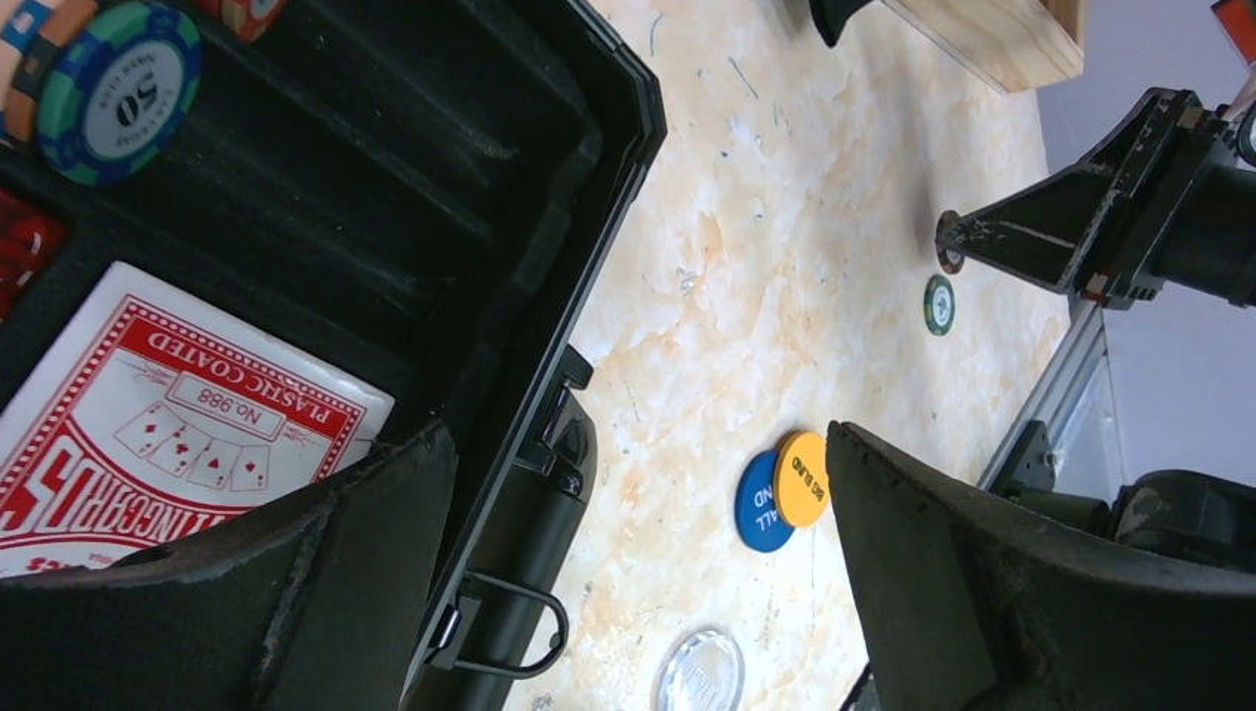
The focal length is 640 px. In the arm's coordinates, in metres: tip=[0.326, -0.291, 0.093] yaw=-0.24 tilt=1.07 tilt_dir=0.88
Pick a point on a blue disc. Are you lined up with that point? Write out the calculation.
Blue disc: pixel (765, 532)
Going straight down, the gripper lands at: (556, 429)
Gap right in the picture ≈ 0.144 m
Gap up in the picture ≈ -0.058 m
Picture right, in the arm's axes = (cos(yaw), sin(yaw)) = (cos(-0.24), sin(-0.24)) = (0.971, -0.238)
Picture up, in the arm's axes = (-sin(yaw), cos(yaw)) = (0.238, 0.971)
Move = gap right · picture right + gap up · picture up = 0.144 · (0.971, -0.238) + (-0.058) · (0.238, 0.971) = (0.126, -0.091) m
Goal = tip + move = (0.326, -0.291) + (0.126, -0.091) = (0.452, -0.382) m
Length of the move = √(0.126² + (-0.091)²) = 0.155 m
Lined up (within 0.02 m)? 0.155 ≥ 0.02, so no
